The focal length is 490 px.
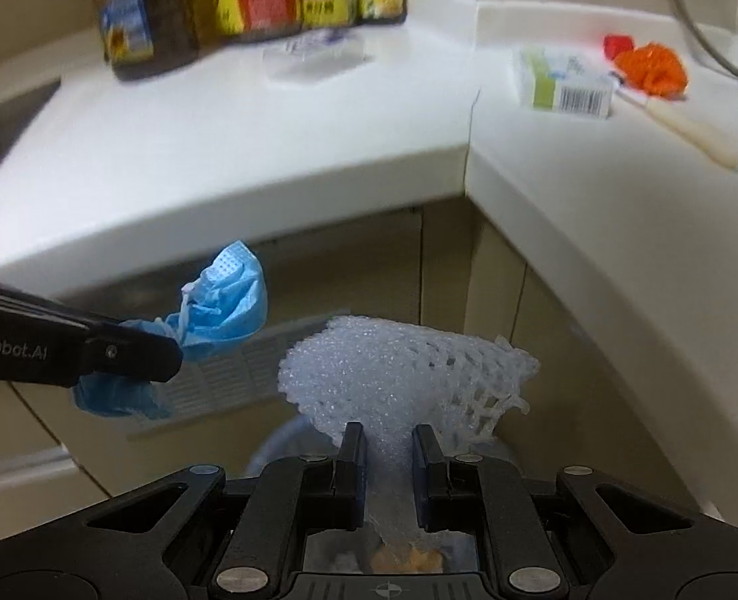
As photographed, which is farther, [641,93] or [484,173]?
[641,93]

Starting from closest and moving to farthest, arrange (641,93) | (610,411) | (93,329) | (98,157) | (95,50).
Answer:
(93,329)
(610,411)
(98,157)
(641,93)
(95,50)

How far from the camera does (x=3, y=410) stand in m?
0.337

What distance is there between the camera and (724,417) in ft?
0.474

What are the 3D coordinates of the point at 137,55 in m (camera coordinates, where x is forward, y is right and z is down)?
(0.461, -0.258, -0.272)

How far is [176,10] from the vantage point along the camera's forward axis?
459mm

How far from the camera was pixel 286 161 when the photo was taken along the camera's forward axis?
11.47 inches

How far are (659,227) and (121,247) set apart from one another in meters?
0.300

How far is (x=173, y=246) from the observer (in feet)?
0.913

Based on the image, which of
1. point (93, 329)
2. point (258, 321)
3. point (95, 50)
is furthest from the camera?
point (95, 50)

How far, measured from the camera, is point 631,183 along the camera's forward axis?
0.261 meters

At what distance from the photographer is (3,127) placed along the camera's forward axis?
446 millimetres

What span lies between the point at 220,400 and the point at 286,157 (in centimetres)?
22.0

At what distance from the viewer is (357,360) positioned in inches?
6.74

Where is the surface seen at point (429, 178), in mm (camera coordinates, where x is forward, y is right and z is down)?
(307, 38, -77)

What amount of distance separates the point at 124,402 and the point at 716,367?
0.231m

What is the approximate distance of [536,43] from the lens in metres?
0.471

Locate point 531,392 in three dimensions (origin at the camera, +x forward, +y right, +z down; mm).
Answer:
(348, 119, 67)

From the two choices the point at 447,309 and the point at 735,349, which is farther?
the point at 447,309

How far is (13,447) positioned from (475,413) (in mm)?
442

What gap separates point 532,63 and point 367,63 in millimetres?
164

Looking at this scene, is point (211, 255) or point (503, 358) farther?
point (211, 255)

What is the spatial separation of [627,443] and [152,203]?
30.0cm
